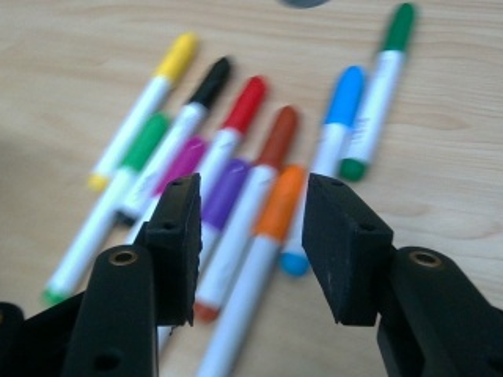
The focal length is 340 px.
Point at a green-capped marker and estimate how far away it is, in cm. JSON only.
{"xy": [373, 107], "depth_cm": 19.8}
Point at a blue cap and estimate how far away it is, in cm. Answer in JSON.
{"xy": [343, 106], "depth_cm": 20.0}
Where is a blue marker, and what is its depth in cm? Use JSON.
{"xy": [337, 126], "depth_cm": 19.6}
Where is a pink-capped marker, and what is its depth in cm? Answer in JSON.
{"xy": [189, 157], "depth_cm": 20.8}
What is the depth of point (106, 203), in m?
0.206
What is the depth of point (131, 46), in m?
0.280
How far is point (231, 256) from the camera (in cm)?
17.9
